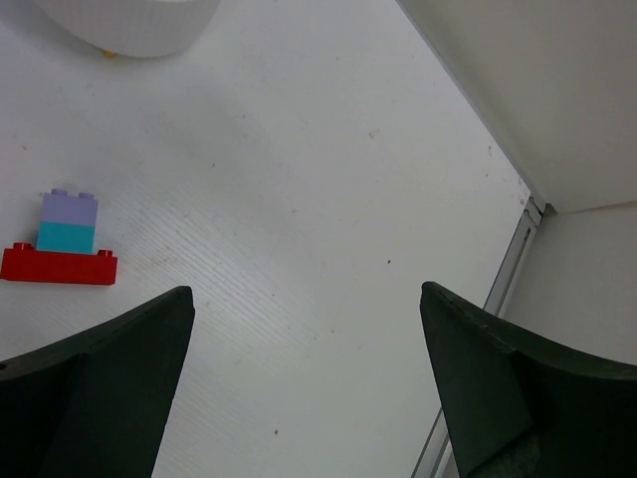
### Operator check: the teal block near (56, 238) left or right of TCP?
I'm going with left.

### Is the gap between the fingertips and the purple brick near (63, 208) smaller than 9cm?
No.

